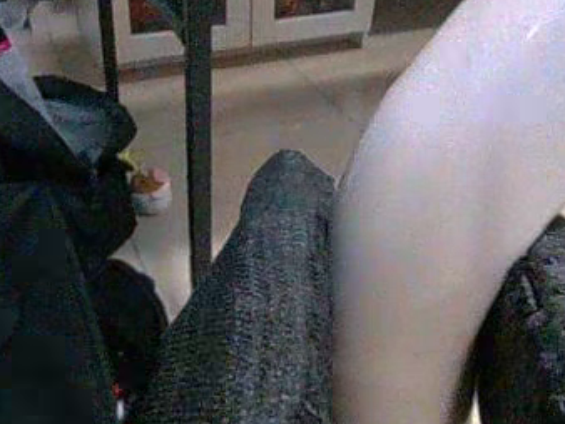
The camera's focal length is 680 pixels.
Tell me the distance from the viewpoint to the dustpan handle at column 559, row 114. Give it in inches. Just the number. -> 2.5
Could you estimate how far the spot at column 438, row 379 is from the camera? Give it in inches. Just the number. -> 3.0
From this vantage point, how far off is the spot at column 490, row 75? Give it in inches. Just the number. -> 2.5
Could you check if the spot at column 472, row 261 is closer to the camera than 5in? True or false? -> true
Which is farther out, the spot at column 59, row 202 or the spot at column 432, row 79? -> spot at column 59, row 202
